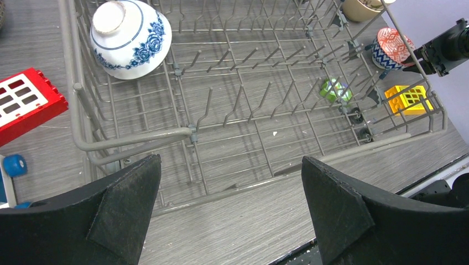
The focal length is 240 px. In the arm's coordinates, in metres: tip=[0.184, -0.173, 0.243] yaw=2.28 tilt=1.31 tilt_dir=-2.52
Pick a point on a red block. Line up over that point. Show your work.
Red block: pixel (33, 102)
Spot straight below the gripper: (184, 208)
Offset right in the image ≈ -0.214 m
Offset up in the image ≈ 0.123 m
Image right, in the arm's axes = (cos(yaw), sin(yaw)) = (cos(2.28), sin(2.28)) = (-0.651, 0.759)
Image up, in the arm's axes = (-sin(yaw), cos(yaw)) = (-0.759, -0.651)
Move = offset right · image right + offset up · image up = -0.214 · (-0.651, 0.759) + 0.123 · (-0.759, -0.651) = (0.046, -0.242) m
New position = tip + move = (0.184, -0.173) + (0.046, -0.242) = (0.230, -0.415) m
Length of the move = √(0.046² + (-0.242)²) = 0.246 m
Lined up before the move (within 0.02 m)? 0.246 ≥ 0.02, so no
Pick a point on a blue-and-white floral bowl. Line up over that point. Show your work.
Blue-and-white floral bowl: pixel (131, 35)
Spot straight below the gripper: (184, 208)
Offset right in the image ≈ -0.098 m
Offset up in the image ≈ 0.194 m
Image right, in the arm's axes = (cos(yaw), sin(yaw)) = (cos(2.28), sin(2.28)) = (-0.651, 0.759)
Image up, in the arm's axes = (-sin(yaw), cos(yaw)) = (-0.759, -0.651)
Move = offset right · image right + offset up · image up = -0.098 · (-0.651, 0.759) + 0.194 · (-0.759, -0.651) = (-0.083, -0.201) m
New position = tip + move = (0.184, -0.173) + (-0.083, -0.201) = (0.101, -0.374) m
Length of the move = √((-0.083)² + (-0.201)²) = 0.217 m
Lined up before the move (within 0.02 m)? 0.217 ≥ 0.02, so no
